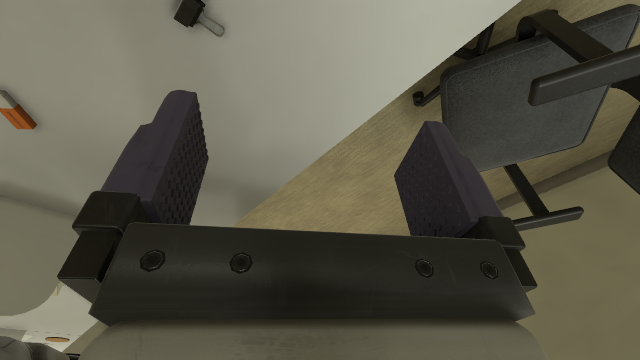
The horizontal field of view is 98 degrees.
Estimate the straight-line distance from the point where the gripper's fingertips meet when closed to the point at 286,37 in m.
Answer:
0.275

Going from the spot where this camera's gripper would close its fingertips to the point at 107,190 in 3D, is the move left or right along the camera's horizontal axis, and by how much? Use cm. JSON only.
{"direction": "left", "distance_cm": 5.2}

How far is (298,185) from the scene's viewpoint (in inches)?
69.23

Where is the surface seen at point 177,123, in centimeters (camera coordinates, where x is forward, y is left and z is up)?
(9.5, 4.8, 1.9)

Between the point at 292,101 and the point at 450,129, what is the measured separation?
62.5 cm

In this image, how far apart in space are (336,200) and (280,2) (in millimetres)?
1625

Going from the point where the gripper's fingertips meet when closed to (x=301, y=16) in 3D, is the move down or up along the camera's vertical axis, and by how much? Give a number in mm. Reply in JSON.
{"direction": "up", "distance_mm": 175}

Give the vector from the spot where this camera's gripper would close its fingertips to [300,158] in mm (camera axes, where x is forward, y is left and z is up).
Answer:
(387, 32, 21)

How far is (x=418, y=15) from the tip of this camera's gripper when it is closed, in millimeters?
301

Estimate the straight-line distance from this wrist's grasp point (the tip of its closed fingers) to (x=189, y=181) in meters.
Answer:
0.055

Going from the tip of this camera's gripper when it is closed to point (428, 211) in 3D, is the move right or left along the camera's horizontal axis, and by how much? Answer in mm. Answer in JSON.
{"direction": "right", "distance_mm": 48}

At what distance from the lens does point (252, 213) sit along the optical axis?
1.976 metres

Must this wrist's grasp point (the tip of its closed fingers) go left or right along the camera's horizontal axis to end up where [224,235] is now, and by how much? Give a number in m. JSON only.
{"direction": "left", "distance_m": 0.018}

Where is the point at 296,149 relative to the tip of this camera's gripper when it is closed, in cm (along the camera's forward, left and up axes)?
(36.9, 3.8, 3.6)

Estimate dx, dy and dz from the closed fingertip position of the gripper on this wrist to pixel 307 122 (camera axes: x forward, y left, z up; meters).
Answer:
(0.324, 0.016, 0.075)

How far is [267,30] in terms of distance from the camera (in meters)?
0.343

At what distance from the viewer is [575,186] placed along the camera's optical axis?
5.573ft

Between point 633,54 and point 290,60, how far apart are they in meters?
0.574

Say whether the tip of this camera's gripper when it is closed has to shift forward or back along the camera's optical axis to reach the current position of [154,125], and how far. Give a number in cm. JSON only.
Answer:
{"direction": "back", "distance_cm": 3.8}

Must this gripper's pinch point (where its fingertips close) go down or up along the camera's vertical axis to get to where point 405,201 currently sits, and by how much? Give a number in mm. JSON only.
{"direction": "down", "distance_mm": 29}
